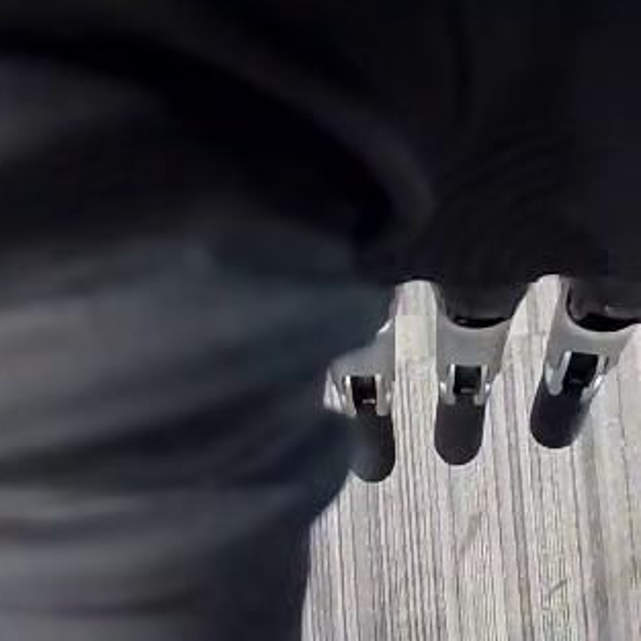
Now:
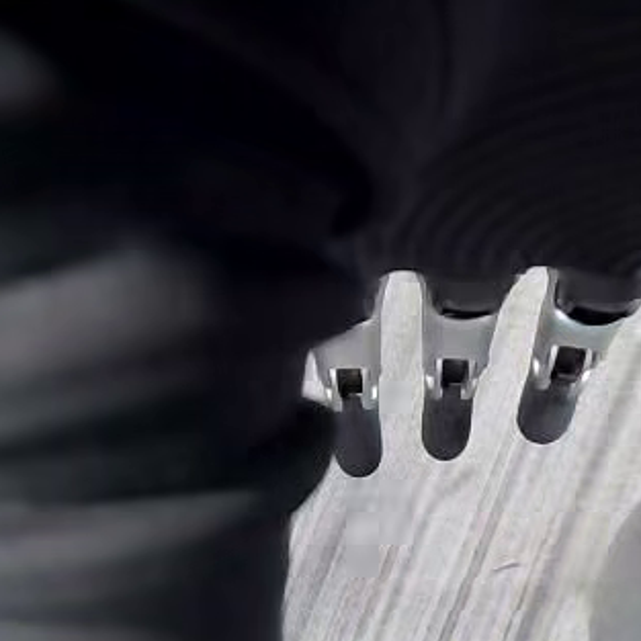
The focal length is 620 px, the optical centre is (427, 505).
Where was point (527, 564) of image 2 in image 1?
[573, 572]
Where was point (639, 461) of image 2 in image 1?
[636, 433]
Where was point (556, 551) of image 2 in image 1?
[599, 551]
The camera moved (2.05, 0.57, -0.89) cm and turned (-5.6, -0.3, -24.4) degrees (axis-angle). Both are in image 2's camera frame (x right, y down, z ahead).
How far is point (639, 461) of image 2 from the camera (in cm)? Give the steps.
Match in image 1: (636, 433)
Lens distortion: small
With the camera's turn undone = (636, 433) rotated by (5.6, 0.3, 24.4) degrees = (665, 468)
Shift in x = 665 - 639 = 26 px
Pixels from centre = 665 - 427 = 238 px
Depth = (focal length × move right - pixels from centre × move ahead) / shift = (620 × 2.05 - 238 × (-0.89)) / 26 = (1271 - (-211.82)) / 26 = 1482.82 / 26 = 57.0 cm
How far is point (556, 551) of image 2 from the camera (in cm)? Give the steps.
Match in image 1: (599, 551)
Lens distortion: small
With the camera's turn undone = (599, 551) rotated by (5.6, 0.3, 24.4) degrees = (580, 559)
Shift in x = 580 - 556 = 24 px
Pixels from centre = 580 - 427 = 153 px
Depth = (focal length × move right - pixels from centre × move ahead) / shift = (620 × 2.05 - 153 × (-0.89)) / 24 = (1271 - (-136.17)) / 24 = 1407.17 / 24 = 58.6 cm
